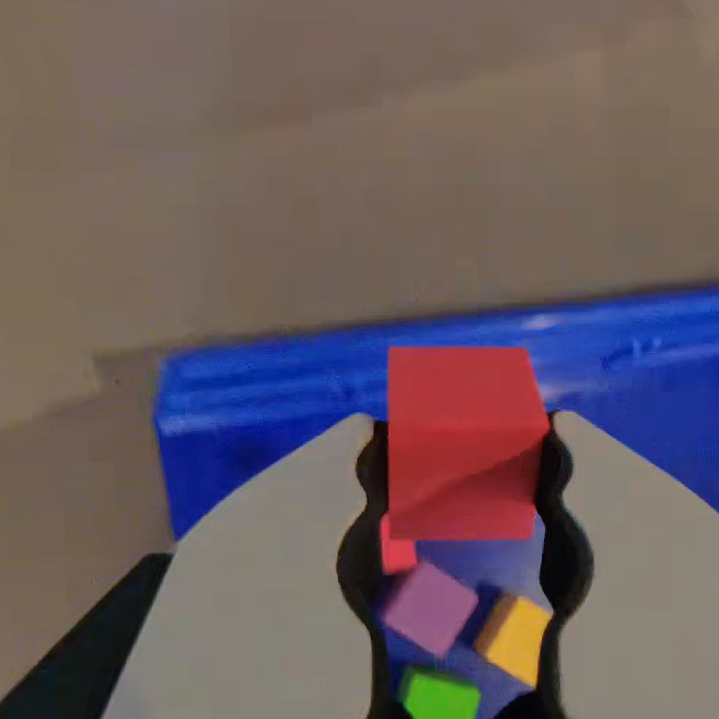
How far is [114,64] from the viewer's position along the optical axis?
316 millimetres

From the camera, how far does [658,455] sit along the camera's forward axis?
11.63 inches

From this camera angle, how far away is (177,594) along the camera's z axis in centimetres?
8.8

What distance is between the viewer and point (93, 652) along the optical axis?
0.08 metres

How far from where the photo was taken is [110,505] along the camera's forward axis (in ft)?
0.92

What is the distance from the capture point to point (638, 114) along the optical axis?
329 mm

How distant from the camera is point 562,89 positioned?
1.076 ft

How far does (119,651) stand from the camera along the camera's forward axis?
0.08 meters
